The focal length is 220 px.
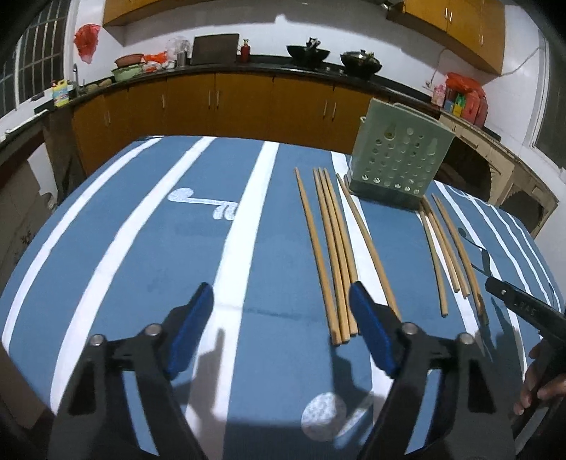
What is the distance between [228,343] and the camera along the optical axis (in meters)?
0.143

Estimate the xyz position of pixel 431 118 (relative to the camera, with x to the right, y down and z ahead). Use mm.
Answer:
(234, -175, 246)

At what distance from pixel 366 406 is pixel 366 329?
0.304 feet

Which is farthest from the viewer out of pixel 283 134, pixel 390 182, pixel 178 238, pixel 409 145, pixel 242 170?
pixel 283 134

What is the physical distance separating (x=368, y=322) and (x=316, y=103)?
1.429 meters

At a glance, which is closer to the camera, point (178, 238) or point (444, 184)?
point (178, 238)

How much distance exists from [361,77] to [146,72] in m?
1.854

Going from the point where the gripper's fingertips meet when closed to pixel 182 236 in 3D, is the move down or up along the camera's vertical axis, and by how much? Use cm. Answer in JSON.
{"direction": "up", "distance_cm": 2.9}

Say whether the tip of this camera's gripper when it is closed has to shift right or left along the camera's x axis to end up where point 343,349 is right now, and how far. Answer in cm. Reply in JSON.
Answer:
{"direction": "right", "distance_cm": 4.9}

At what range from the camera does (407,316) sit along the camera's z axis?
17.2 cm

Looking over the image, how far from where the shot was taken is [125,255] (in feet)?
0.596

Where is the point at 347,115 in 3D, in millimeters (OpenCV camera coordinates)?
(432, -760, 1244)

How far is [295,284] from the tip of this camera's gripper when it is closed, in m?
0.062

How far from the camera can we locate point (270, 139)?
55.97 inches

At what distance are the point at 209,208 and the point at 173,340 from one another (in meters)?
0.204

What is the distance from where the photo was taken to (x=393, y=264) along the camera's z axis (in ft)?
0.719

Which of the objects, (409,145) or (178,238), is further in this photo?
(409,145)

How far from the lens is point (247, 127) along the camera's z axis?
137.0cm

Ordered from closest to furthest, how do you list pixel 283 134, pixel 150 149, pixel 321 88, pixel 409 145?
1. pixel 409 145
2. pixel 150 149
3. pixel 321 88
4. pixel 283 134

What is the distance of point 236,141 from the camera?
39.9 cm

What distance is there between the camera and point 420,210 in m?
0.309

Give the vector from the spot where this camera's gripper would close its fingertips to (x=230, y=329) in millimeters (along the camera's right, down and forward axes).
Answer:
(-40, 41, 21)

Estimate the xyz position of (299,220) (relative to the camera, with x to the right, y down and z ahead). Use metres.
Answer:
(0.020, -0.012, 0.254)

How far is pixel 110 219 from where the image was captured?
0.213 meters

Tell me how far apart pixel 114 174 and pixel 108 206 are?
0.092 m

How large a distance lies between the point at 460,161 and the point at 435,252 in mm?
1710

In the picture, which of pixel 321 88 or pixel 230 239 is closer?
pixel 230 239
